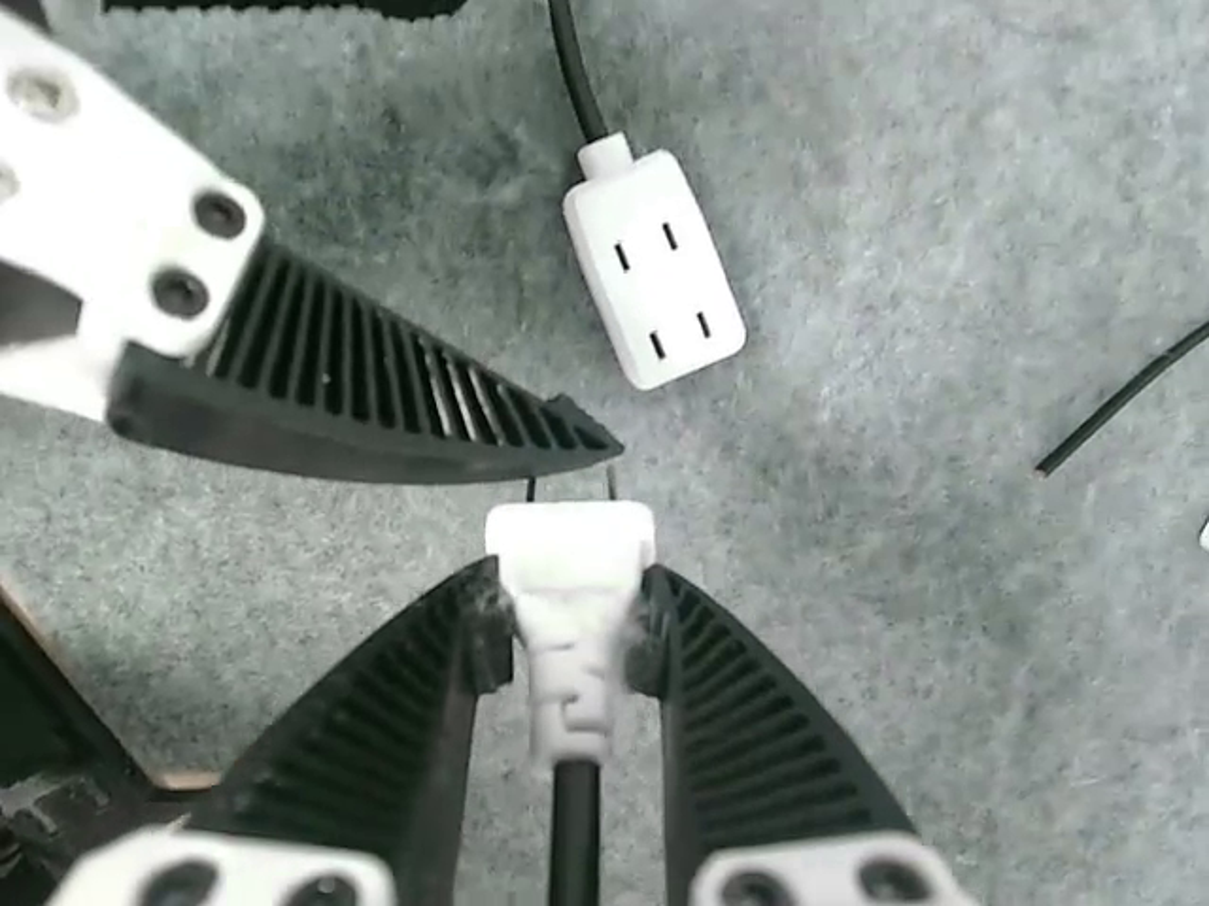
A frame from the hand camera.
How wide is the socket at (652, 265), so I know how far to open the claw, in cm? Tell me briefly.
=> The physical width of the socket at (652, 265) comes out to 3.0 centimeters.
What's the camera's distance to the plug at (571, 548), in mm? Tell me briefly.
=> From the lens, the plug at (571, 548) is about 124 millimeters away.
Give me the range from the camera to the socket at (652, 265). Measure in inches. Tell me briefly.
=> Relative to the camera, the socket at (652, 265) sits at a depth of 7.7 inches.
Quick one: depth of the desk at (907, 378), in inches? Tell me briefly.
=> The camera sees the desk at (907, 378) at a depth of 8.9 inches.
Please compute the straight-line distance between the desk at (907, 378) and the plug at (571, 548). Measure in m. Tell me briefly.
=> The desk at (907, 378) and the plug at (571, 548) sit about 0.136 meters from each other.
